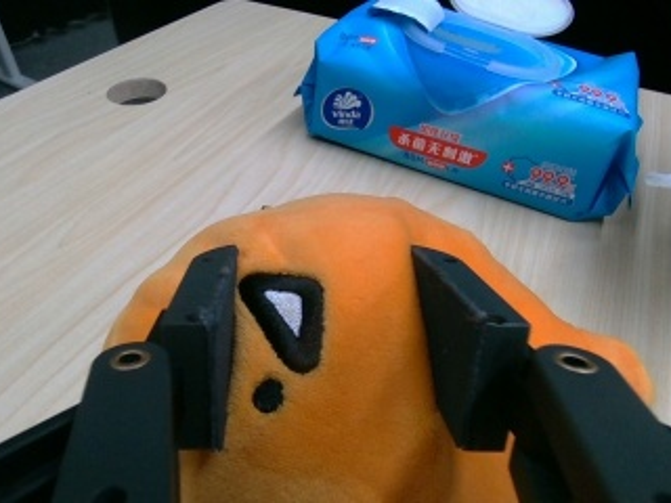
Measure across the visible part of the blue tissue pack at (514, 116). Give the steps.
Real size ≈ 19.2 cm
Opposite edges: (308, 67), (634, 145)
Apparent size = √((634 - 308)² + (145 - 67)²) = 335 px
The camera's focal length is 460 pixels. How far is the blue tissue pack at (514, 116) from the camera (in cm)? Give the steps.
Distance = focal length × real size / apparent size = 460 × 19.2 / 335 = 26.4 cm
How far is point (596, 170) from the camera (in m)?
0.25
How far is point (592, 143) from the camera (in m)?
0.24
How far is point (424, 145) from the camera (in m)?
0.29
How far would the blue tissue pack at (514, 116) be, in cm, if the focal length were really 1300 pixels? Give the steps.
Distance = focal length × real size / apparent size = 1300 × 19.2 / 335 = 74.5 cm
